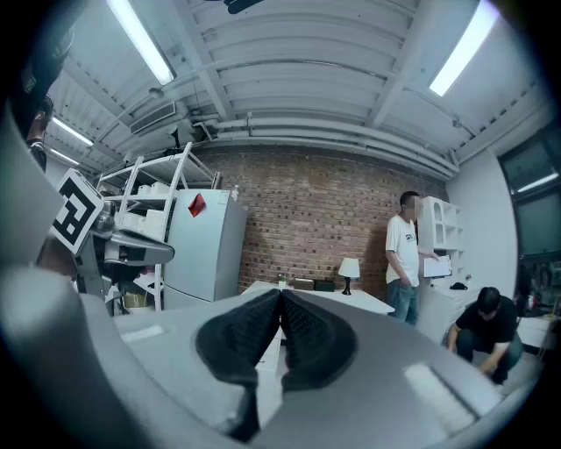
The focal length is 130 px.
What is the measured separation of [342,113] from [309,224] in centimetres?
156.9

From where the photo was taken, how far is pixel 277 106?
1.454m

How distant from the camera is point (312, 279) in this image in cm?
138.5

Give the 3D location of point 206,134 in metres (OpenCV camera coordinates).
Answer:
(-1.145, -1.396, 1.659)

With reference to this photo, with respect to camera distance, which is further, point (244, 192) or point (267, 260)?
point (244, 192)

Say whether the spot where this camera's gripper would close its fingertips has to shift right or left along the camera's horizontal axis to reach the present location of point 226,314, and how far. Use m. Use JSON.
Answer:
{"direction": "left", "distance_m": 0.023}

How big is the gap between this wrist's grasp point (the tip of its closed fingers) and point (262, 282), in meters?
1.370

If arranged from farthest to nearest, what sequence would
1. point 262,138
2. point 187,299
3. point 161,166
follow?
point 262,138, point 161,166, point 187,299

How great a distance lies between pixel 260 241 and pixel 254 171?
91.1 cm

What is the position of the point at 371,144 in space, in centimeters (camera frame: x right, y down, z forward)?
(113.5, -103.1, 135.0)

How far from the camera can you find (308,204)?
5.019ft

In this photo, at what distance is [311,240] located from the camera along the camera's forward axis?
1458mm

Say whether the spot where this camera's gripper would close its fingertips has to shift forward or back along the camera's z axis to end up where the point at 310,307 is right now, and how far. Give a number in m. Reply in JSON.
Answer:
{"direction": "back", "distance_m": 0.024}

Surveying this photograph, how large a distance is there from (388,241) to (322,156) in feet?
4.276

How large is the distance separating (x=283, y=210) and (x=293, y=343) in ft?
4.857

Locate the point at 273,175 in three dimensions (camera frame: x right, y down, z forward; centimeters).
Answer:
(-10.4, -63.0, 162.8)

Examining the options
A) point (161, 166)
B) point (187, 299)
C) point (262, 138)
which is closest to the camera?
point (187, 299)

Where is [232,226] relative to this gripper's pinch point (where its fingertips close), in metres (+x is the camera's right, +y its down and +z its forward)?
(-0.408, -0.046, 1.001)

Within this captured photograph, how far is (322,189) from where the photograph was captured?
61.04 inches

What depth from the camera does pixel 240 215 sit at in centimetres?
126.6

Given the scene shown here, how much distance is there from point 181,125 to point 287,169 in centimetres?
168.4

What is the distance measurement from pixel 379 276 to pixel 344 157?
1.590 meters

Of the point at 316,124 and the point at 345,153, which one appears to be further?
the point at 345,153

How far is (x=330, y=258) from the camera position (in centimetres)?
141.0

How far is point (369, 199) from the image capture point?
1.490 meters

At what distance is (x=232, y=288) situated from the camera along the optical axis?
124.0 cm
